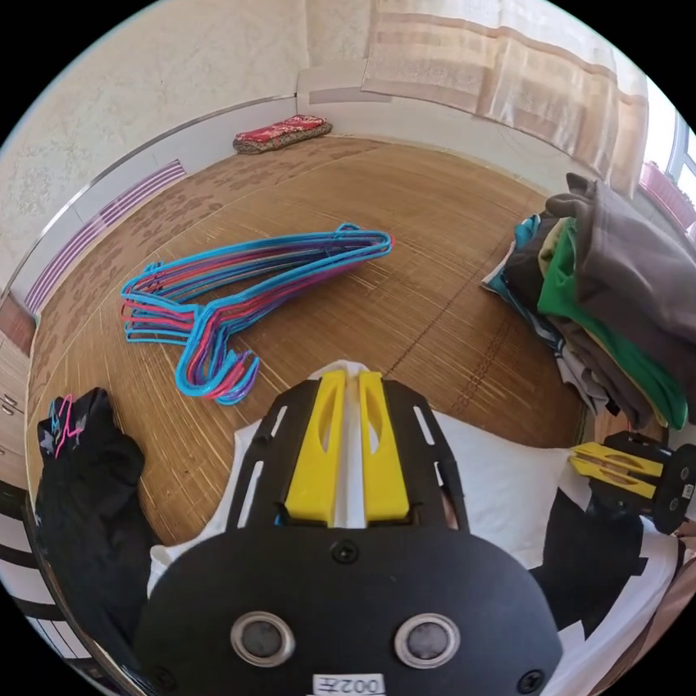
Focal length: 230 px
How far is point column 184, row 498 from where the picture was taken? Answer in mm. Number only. 207
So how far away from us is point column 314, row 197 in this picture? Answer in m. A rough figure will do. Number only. 0.61
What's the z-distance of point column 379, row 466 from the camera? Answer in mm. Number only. 70
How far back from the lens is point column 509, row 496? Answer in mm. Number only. 191
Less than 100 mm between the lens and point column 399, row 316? no
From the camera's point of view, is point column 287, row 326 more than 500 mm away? no
